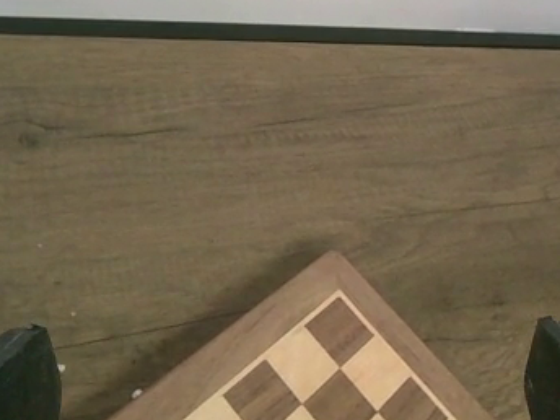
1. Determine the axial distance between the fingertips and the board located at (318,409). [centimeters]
16.9 cm.
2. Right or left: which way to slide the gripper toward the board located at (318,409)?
Right.
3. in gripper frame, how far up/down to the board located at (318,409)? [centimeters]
20.1 cm down.
